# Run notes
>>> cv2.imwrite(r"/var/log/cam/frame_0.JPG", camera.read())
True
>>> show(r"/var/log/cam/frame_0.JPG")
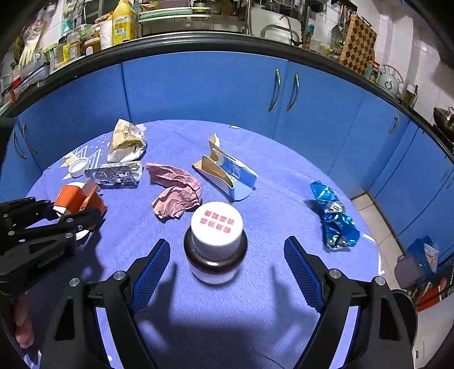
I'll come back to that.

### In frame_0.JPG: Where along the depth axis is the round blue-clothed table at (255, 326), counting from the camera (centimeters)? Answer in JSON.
{"result_cm": 10.9}

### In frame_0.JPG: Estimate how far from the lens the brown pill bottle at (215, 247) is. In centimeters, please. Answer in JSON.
{"result_cm": 8.9}

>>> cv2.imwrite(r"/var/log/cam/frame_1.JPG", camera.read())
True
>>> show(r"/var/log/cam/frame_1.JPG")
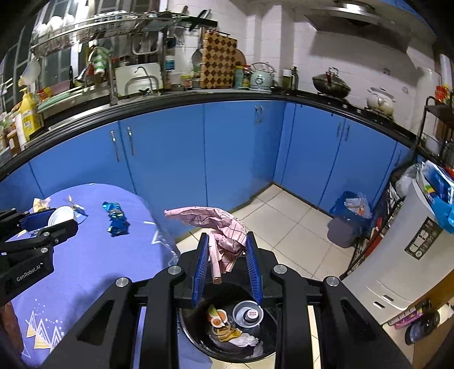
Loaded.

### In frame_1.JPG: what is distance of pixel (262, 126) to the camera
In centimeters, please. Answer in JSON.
{"result_cm": 101.8}

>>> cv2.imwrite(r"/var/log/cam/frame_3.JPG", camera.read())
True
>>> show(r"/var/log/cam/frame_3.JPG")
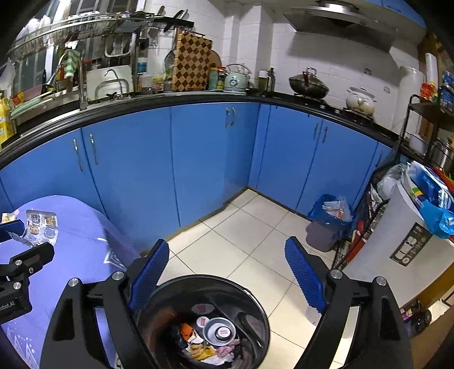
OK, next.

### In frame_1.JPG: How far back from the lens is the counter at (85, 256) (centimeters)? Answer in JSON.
{"result_cm": 22.7}

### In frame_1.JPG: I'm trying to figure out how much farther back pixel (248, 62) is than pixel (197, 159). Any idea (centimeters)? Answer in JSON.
{"result_cm": 46.4}

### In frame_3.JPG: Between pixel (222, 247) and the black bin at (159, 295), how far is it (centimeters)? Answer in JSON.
{"result_cm": 74.0}

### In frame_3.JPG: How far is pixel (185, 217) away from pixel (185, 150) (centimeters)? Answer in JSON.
{"result_cm": 40.3}

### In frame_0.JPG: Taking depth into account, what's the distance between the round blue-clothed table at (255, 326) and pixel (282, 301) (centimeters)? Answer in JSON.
{"result_cm": 3.2}

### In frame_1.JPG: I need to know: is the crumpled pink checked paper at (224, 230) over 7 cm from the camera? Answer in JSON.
{"result": true}

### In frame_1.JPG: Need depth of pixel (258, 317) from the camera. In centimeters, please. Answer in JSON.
{"result_cm": 37.4}

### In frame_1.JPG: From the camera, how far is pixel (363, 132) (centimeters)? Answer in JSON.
{"result_cm": 75.5}

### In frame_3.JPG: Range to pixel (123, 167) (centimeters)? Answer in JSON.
{"result_cm": 58.1}

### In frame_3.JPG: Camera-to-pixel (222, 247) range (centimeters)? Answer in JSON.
{"result_cm": 98.1}

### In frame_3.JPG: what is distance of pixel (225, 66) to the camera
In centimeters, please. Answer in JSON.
{"result_cm": 125.6}

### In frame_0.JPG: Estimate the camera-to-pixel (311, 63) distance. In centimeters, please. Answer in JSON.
{"result_cm": 31.7}

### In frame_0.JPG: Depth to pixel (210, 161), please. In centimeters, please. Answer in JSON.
{"result_cm": 20.2}

